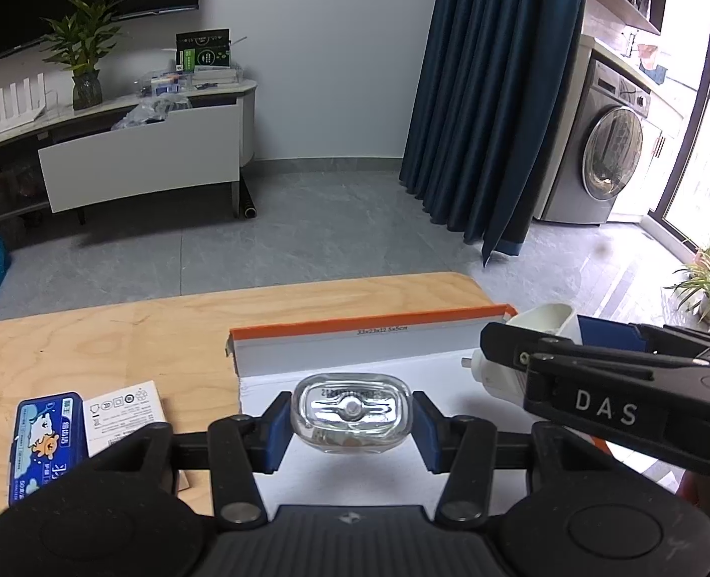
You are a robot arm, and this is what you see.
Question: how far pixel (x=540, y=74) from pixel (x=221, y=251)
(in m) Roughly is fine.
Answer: It's about 1.07 m.

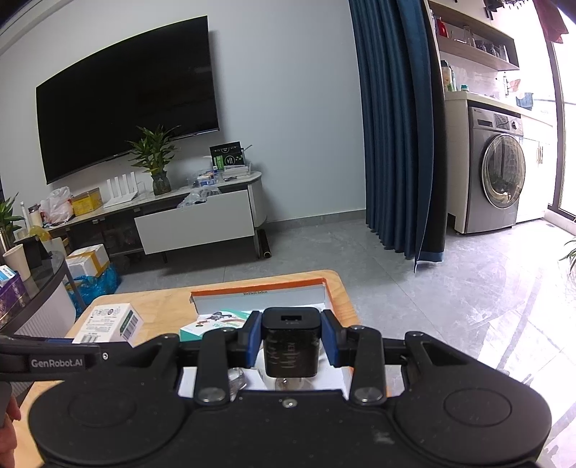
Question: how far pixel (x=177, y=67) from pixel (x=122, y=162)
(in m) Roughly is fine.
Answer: It's about 0.71 m.

